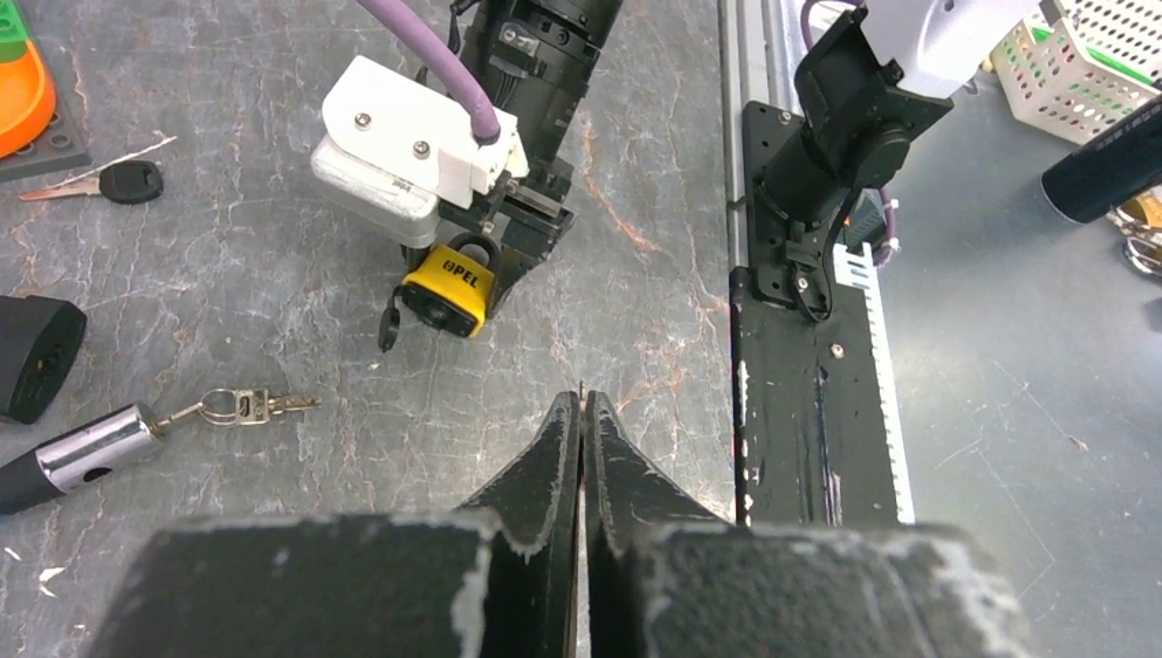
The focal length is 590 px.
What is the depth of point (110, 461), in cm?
25.8
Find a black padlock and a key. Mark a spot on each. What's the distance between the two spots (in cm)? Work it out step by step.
Black padlock: pixel (41, 322), depth: about 26.4 cm
Key: pixel (130, 184), depth: about 32.5 cm
Gap across the image: about 7.8 cm
Depth gap = 32.5 - 26.4 = 6.1 cm
Distance = sqrt(gap across the image^2 + depth gap^2) = sqrt(7.8^2 + 6.1^2) = 9.9 cm
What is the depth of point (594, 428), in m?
0.115
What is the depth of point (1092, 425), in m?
0.481
